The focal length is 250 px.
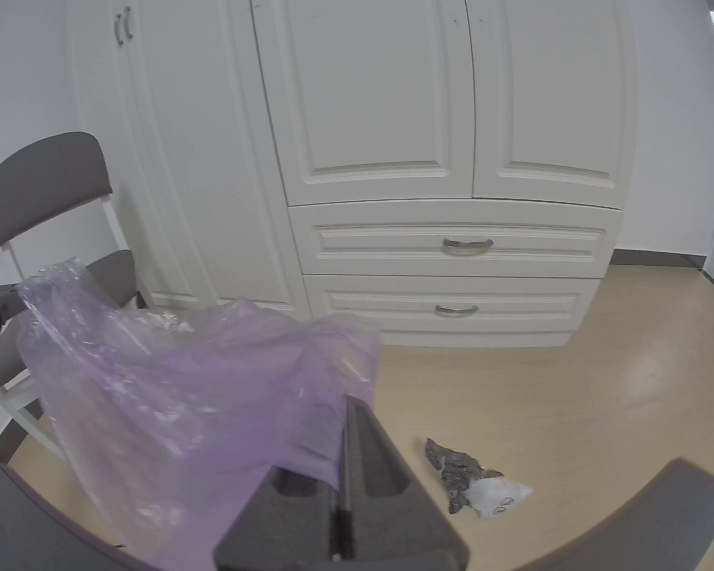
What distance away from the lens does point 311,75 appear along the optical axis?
363mm

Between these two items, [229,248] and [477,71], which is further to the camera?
[229,248]

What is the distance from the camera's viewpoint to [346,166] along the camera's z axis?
464 mm

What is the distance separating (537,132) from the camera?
14.17 inches

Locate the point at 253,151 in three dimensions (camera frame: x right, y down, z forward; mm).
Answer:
(-222, -293, 462)

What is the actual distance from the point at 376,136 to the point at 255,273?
47.7cm

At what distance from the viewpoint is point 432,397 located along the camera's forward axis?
23.29 inches

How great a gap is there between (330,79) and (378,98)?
0.322 ft

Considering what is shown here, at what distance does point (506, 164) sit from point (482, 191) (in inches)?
2.89

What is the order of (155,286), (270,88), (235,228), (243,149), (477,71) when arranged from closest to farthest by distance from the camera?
(477,71) → (270,88) → (243,149) → (235,228) → (155,286)

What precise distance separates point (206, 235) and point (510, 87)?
2.607 feet

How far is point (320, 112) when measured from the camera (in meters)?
0.404

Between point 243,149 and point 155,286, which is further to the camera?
point 155,286

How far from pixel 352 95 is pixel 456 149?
0.219 m

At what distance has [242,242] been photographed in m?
0.605

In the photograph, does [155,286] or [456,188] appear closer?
[456,188]

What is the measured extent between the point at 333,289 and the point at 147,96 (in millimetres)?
727

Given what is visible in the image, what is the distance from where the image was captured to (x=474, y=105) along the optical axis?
0.360 meters

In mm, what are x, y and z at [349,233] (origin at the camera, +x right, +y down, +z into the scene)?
(-16, -118, 545)

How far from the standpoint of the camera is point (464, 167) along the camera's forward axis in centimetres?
42.8

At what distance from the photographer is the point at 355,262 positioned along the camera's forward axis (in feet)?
1.928

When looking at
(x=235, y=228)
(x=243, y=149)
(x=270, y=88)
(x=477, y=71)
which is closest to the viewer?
(x=477, y=71)

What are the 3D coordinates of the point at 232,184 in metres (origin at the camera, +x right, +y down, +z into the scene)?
(-0.293, -0.241, 0.513)
